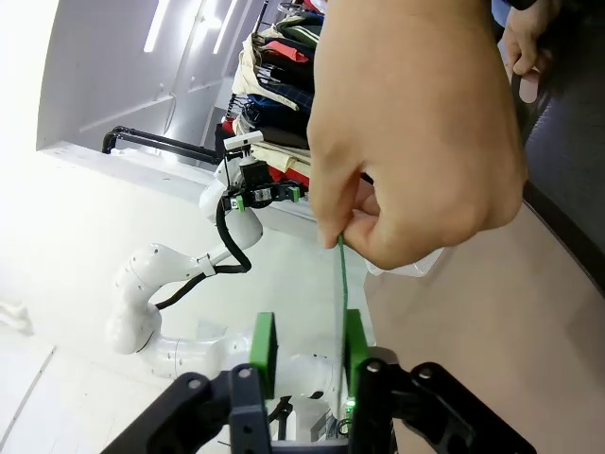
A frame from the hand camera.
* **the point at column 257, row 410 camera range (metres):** 0.1
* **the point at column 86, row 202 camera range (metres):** 1.7
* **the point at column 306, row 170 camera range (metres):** 1.8
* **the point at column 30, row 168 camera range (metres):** 1.6
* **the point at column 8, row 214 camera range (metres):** 1.8
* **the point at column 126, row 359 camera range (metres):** 2.4
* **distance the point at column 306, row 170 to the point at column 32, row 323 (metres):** 2.8
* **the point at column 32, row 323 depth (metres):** 2.3
